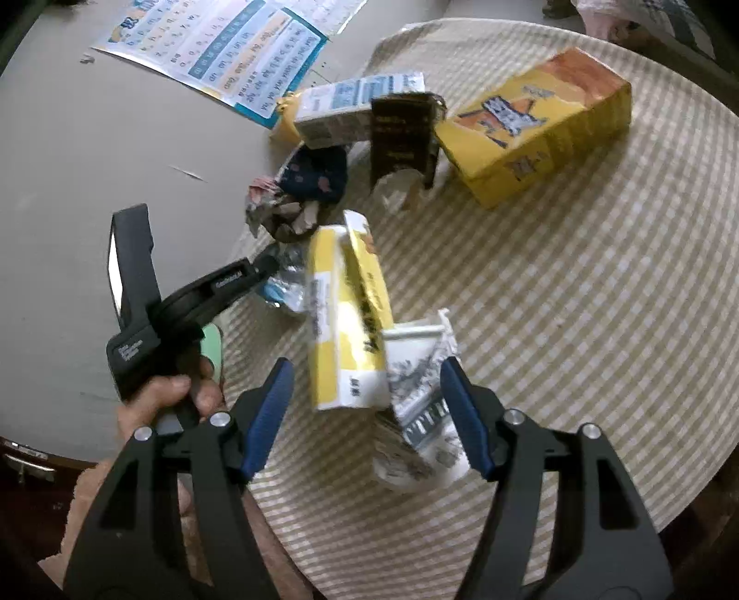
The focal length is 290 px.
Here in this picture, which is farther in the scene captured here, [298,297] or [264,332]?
[264,332]

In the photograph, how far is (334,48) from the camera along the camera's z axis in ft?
2.147

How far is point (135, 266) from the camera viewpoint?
131 millimetres

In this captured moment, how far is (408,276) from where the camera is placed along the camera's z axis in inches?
7.64

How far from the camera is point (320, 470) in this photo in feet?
0.662

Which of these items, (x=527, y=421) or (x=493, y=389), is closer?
(x=527, y=421)

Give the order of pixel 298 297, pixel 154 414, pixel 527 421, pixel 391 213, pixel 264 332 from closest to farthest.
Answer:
pixel 527 421
pixel 154 414
pixel 391 213
pixel 298 297
pixel 264 332

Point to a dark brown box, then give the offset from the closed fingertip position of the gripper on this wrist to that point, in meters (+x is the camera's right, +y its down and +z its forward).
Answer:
[401, 139], offset (0.022, -0.139, 0.044)

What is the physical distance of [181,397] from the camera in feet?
0.455

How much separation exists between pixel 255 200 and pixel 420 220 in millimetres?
160

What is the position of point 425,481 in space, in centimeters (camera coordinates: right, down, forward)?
(2.7, 8.9, 10.8)

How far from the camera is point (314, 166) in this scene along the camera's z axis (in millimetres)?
247

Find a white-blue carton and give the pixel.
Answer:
[355,106]

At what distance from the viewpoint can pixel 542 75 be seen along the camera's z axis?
0.114 metres

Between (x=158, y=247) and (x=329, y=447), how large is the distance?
1.939 feet

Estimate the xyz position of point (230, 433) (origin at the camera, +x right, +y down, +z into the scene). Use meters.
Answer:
(-0.039, 0.041, 0.067)

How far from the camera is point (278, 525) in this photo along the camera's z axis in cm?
19.0

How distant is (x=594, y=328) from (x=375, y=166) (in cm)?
17.8

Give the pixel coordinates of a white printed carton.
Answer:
(424, 416)

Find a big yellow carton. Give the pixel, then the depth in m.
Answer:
(535, 124), 0.116 m

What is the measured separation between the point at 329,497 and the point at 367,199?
258 mm
